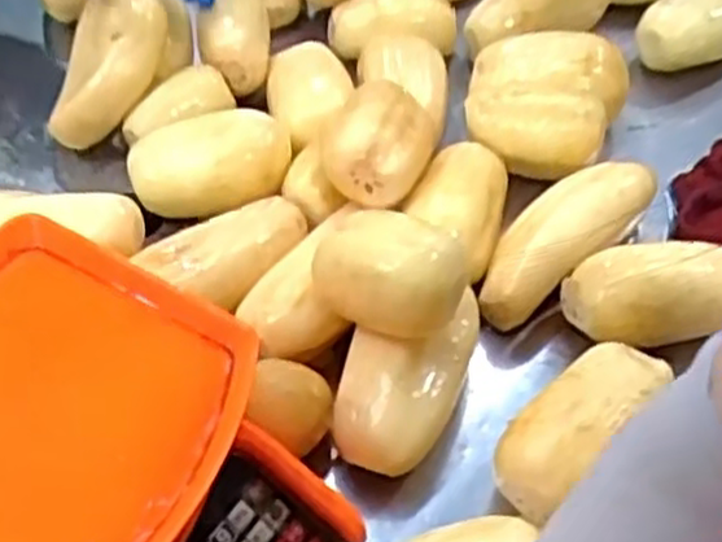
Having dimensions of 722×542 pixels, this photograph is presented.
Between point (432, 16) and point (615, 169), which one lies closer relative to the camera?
point (615, 169)

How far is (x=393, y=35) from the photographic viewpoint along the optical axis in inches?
34.05

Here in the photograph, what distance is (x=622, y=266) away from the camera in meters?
0.661

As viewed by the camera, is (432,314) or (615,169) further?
(615,169)

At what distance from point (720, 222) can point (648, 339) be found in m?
0.139

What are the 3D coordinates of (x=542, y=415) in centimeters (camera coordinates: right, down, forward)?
(11.2, 9.0, 57.1)

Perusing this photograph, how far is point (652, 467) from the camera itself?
370 millimetres

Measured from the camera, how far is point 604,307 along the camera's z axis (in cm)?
65.1

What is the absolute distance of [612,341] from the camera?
64.9cm

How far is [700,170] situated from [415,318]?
1.204 feet

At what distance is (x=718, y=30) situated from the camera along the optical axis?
91.1 centimetres

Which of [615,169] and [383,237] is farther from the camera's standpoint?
[615,169]

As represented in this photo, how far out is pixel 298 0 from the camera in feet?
3.155

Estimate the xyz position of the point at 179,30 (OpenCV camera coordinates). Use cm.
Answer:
(-17.0, -22.2, 90.3)

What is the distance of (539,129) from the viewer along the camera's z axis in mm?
773

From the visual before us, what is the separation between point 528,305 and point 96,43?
1.363 ft

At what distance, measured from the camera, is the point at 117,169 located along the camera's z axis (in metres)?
0.800

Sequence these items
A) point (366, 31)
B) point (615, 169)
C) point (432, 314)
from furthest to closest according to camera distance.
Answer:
point (366, 31), point (615, 169), point (432, 314)

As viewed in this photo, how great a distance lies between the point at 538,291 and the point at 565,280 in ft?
0.068

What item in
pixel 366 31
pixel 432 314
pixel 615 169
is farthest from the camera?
pixel 366 31

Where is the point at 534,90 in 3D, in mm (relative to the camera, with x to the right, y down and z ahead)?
(145, -148, 804)

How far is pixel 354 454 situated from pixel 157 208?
28.3cm

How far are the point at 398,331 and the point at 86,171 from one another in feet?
1.210
